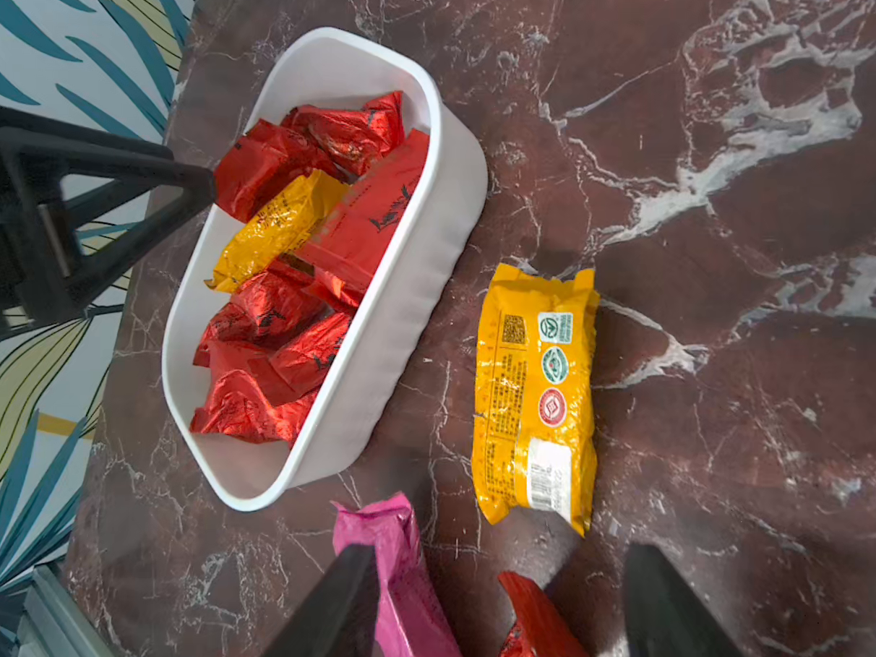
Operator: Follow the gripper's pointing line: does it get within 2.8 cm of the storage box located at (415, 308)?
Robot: No
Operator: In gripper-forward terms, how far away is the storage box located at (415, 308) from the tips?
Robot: Approximately 17.2 cm.
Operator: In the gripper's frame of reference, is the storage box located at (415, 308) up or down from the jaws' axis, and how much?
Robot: 3.9 cm down.
